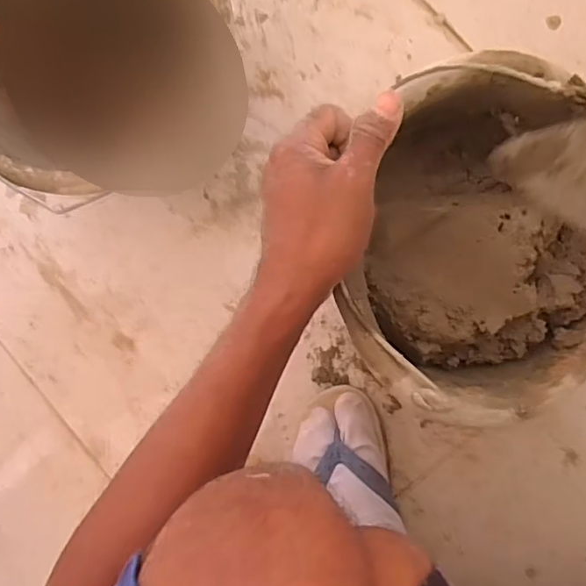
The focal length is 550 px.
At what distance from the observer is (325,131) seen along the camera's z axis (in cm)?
33.3

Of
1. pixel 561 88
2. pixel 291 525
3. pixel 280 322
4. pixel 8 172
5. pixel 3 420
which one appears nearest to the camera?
pixel 291 525

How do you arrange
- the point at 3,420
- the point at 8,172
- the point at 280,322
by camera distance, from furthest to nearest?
the point at 3,420 → the point at 8,172 → the point at 280,322

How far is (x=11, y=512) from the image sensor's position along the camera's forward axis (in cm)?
67.4

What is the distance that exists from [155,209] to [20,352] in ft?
0.78

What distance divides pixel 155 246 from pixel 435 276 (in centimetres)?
34.3

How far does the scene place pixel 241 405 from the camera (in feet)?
1.07

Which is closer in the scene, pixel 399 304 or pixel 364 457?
pixel 399 304

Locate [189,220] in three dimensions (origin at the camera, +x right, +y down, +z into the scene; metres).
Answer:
(-0.113, -0.080, 0.617)

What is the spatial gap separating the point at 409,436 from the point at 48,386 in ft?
1.37

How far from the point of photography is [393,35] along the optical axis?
1.816 feet

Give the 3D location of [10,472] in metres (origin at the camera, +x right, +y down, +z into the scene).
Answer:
(-0.332, 0.211, 0.686)

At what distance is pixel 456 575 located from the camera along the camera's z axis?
575 mm

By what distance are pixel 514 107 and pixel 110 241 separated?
451 millimetres

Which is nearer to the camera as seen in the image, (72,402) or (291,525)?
(291,525)

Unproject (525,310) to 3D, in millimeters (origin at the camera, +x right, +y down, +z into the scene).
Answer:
(173, 13, 400)

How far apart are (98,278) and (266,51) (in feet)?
1.03

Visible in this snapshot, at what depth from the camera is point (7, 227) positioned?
0.67 meters

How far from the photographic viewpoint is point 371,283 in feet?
1.32

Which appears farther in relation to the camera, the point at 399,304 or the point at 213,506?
the point at 399,304

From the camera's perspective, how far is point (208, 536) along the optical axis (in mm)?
190

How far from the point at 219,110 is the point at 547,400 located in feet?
1.37

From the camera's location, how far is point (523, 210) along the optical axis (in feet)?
1.26
